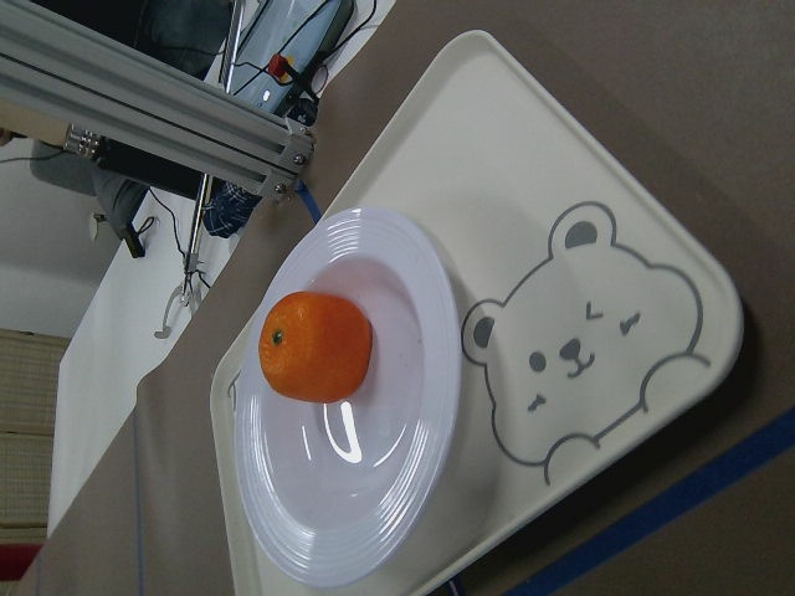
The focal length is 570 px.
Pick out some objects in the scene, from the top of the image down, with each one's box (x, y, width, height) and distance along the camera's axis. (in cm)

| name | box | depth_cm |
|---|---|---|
| white bear tray | [212, 32, 530, 563] | 25.8 |
| white plate | [235, 209, 227, 378] | 37.0 |

